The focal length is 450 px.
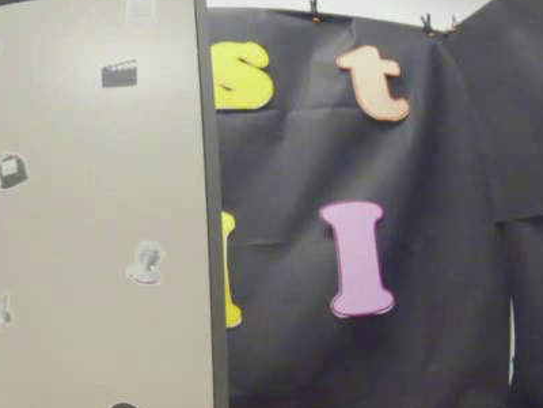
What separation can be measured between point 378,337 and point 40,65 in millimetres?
912

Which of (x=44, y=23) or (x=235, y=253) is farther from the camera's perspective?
(x=235, y=253)

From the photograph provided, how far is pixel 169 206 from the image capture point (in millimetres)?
466

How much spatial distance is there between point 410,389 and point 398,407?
58mm

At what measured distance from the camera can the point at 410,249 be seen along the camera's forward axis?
0.99m

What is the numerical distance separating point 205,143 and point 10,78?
0.933ft

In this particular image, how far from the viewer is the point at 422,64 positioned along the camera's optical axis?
108.8 centimetres

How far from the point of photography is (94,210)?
453 mm

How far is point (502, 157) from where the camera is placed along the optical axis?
3.219ft

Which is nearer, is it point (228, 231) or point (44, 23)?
point (44, 23)

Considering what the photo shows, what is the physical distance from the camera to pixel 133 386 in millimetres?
420

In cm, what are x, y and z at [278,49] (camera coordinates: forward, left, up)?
(113.4, -3.7, 48.2)

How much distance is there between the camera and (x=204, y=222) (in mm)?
466

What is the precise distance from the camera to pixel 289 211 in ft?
3.29

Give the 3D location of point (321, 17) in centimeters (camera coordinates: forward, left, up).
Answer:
(117.7, -16.8, 62.6)

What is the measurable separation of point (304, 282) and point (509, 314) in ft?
1.82

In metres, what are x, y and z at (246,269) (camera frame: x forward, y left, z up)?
(0.964, 0.055, -0.167)

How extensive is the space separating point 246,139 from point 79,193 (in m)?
0.63

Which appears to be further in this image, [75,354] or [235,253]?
[235,253]

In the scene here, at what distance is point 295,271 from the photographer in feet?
3.17

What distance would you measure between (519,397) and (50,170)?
1180mm
